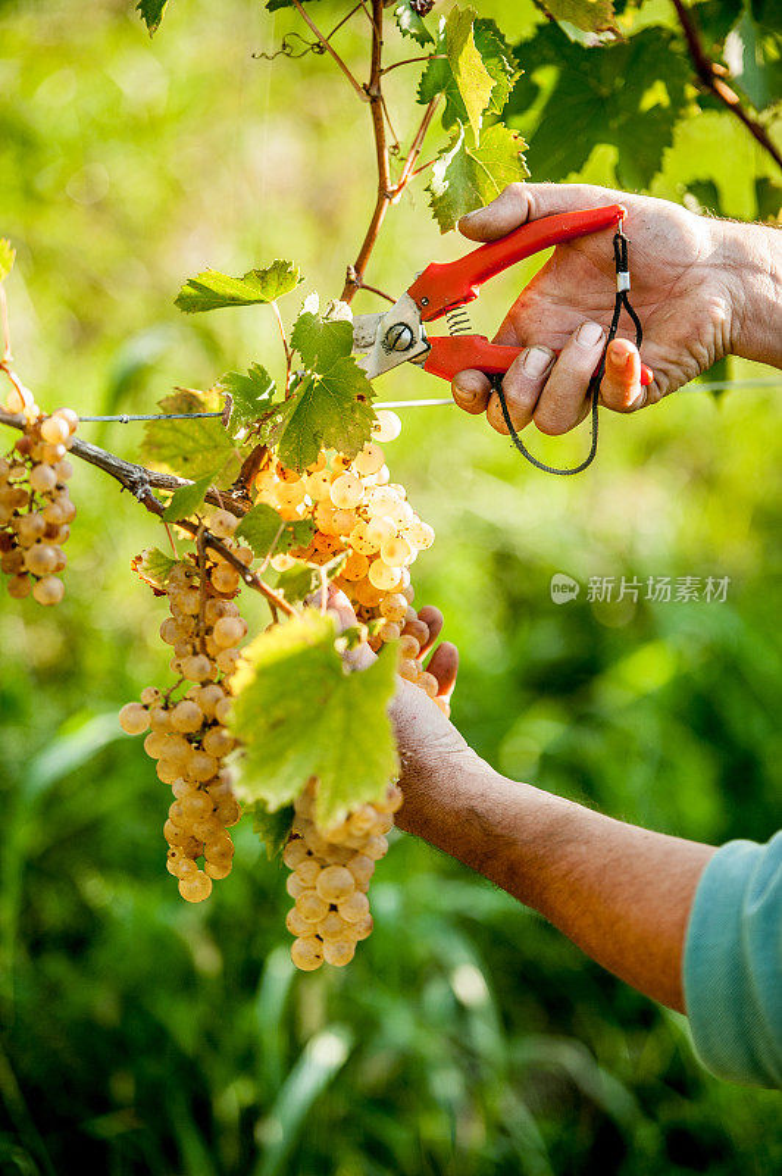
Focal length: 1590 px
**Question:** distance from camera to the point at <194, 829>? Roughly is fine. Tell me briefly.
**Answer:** The distance between the lens and the point at <194, 829> is 75 cm.

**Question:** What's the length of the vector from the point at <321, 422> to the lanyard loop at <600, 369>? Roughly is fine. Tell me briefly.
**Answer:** From the point at <321, 422> to the lanyard loop at <600, 369> it is 24 cm.

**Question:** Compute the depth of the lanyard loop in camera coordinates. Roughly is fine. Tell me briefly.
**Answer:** Measured from the camera, the lanyard loop is 93 cm away.

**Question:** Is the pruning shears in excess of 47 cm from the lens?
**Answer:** yes

